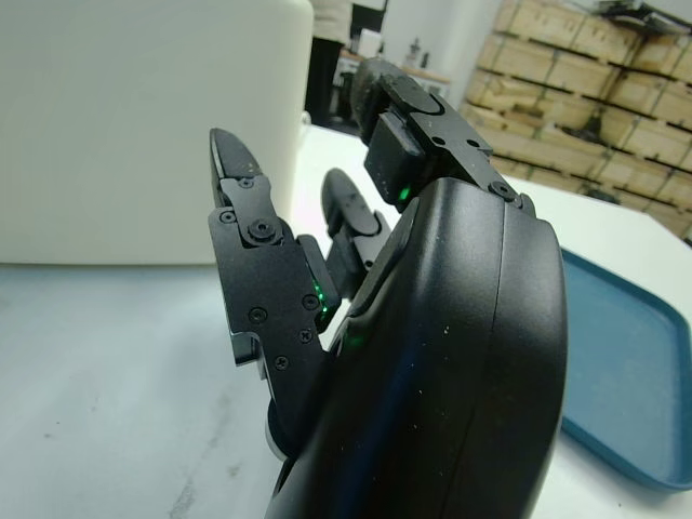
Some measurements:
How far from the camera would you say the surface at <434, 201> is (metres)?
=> Depth: 0.070 m.
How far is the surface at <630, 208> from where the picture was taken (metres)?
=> It's about 0.665 m away.
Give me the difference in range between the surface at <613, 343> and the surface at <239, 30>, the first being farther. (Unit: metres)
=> The surface at <613, 343> is farther by 0.059 m.
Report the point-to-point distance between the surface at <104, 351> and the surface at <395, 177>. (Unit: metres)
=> I get 0.156 m.
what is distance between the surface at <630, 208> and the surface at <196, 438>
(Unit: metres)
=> That's roughly 0.875 m.
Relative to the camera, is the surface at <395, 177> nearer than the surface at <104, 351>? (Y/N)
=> Y
